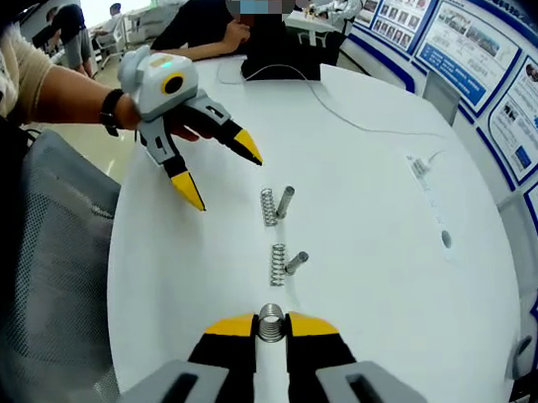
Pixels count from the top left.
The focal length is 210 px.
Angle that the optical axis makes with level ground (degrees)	58°
